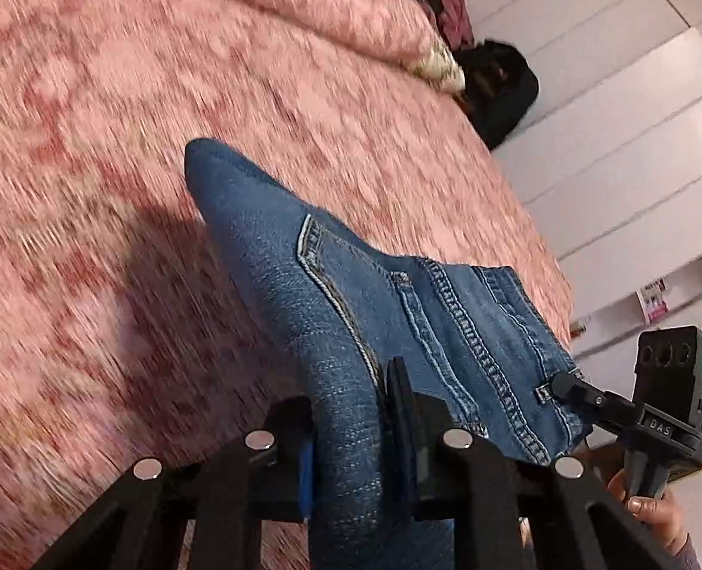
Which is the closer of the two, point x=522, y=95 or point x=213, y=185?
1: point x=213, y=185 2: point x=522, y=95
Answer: 1
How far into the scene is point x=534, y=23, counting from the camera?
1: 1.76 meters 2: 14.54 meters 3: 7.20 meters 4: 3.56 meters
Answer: 1
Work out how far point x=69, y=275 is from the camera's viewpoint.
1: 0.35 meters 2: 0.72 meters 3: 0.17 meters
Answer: 3
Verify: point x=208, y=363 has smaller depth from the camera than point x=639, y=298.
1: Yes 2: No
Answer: 1
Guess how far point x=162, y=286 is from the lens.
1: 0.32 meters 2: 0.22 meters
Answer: 2
